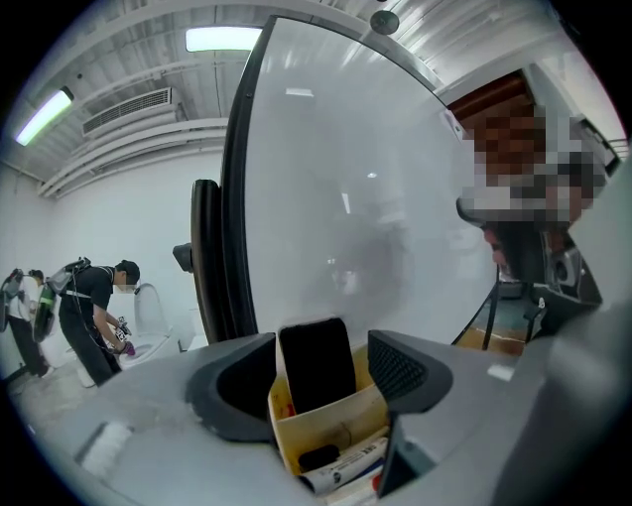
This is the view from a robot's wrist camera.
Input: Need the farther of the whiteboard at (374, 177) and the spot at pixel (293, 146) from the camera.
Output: the whiteboard at (374, 177)
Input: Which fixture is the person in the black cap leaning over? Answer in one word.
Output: Toilet
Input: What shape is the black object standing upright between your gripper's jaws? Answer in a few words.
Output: Rectangular with rounded corners
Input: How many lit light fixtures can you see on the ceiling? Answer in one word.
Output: Two
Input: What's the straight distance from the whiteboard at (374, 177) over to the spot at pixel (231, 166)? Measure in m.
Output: 0.149 m
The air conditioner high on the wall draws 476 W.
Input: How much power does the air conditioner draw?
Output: The air conditioner draws 476 W.
